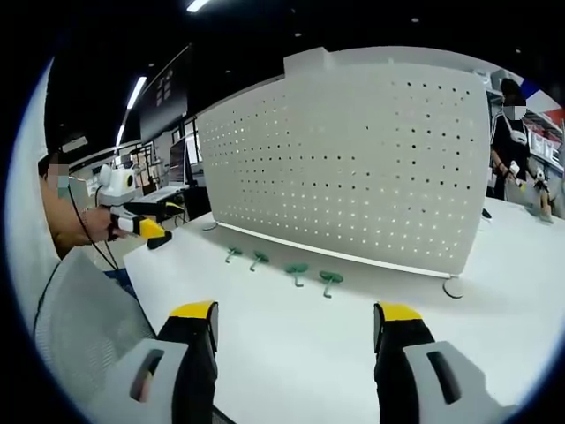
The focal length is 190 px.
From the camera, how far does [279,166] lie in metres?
0.384

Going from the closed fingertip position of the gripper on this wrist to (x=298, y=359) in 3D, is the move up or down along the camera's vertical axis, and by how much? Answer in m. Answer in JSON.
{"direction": "down", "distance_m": 0.122}

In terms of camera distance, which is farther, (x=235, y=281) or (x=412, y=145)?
(x=235, y=281)

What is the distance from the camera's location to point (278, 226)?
0.450m

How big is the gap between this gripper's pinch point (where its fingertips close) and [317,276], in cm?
21.7

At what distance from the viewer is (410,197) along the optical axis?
0.858 feet

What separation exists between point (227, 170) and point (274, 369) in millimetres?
469

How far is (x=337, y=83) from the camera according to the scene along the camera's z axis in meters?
0.251

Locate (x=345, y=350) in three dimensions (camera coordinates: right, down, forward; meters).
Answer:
(0.068, 0.170, 0.188)

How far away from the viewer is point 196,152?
175.40 inches

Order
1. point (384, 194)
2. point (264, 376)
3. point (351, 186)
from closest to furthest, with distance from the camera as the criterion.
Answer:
point (264, 376)
point (384, 194)
point (351, 186)

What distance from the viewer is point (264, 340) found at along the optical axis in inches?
8.46

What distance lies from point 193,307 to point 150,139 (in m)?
1.098

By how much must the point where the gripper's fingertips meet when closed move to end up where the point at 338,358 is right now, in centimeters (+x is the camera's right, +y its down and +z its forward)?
(4.6, 12.0, 5.1)

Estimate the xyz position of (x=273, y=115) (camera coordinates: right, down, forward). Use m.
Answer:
(-0.040, -0.210, 0.343)

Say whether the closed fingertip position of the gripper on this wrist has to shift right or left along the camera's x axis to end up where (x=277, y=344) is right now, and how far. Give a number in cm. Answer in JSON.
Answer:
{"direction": "left", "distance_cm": 3.1}

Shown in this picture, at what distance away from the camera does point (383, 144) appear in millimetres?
256

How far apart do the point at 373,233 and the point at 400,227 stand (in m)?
0.053

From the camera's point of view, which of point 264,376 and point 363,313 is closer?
point 264,376

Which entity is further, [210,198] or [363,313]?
[210,198]

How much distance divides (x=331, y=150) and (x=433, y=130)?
183mm

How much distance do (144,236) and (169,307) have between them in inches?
5.59

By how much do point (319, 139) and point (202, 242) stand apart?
0.421 meters

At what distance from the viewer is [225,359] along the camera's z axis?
181 millimetres

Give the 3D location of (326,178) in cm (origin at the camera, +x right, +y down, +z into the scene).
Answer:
(6.2, -7.1, 33.7)

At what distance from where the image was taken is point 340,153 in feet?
0.996

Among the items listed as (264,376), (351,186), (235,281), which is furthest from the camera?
(235,281)
